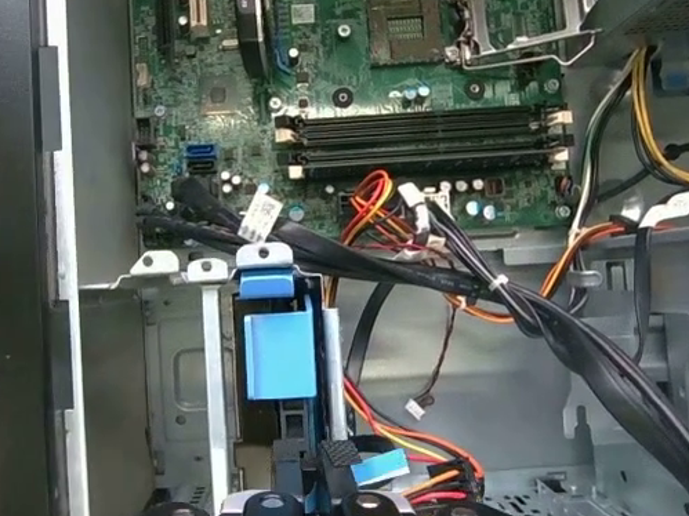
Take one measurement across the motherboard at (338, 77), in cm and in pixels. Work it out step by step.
Physical size: about 24.4 cm
Endpoints: (133, 77), (561, 77)
Apparent size = 561 - 133 = 428 px
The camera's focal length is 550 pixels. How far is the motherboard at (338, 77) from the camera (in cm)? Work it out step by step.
Depth = focal length * physical size / apparent size = 550 * 24.4 / 428 = 31.4 cm
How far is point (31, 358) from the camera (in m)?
0.155
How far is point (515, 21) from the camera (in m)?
0.313
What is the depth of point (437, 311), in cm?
32.4
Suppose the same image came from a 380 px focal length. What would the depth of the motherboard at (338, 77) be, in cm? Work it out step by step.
Depth = focal length * physical size / apparent size = 380 * 24.4 / 428 = 21.7 cm
